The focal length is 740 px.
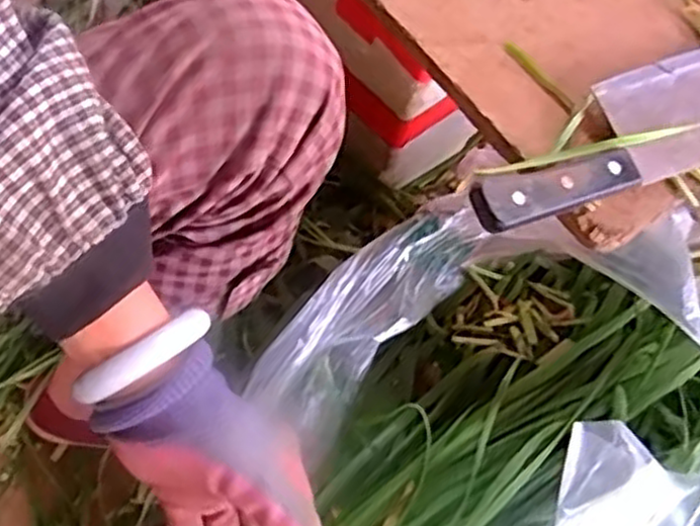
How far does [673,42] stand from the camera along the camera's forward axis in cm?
50.3

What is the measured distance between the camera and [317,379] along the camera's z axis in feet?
1.658

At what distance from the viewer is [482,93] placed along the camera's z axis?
461 millimetres

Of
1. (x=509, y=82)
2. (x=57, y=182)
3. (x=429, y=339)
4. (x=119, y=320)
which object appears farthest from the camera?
(x=429, y=339)

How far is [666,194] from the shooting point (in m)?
0.455

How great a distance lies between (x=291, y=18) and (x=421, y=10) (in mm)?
141

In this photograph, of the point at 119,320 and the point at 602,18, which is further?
the point at 602,18

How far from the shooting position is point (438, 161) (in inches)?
33.65

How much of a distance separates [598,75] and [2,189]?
358 mm

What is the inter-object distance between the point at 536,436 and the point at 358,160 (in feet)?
1.255

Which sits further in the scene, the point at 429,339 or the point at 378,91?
the point at 378,91

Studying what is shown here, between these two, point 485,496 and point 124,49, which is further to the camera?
point 485,496

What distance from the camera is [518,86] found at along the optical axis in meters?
0.468

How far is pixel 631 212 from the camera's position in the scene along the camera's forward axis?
0.447m

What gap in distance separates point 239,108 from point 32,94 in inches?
3.96

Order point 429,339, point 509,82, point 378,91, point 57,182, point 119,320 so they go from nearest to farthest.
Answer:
point 57,182
point 119,320
point 509,82
point 429,339
point 378,91

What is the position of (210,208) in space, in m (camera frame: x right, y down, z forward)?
(-0.074, -0.029, 0.384)

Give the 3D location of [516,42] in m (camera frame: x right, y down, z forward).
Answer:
(0.101, -0.137, 0.480)

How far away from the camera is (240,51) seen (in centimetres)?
34.6

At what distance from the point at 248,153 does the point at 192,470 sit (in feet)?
0.510

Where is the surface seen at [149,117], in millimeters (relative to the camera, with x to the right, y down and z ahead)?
(-96, -69, 341)

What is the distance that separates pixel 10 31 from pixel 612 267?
0.404m

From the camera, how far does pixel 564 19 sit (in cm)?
49.5
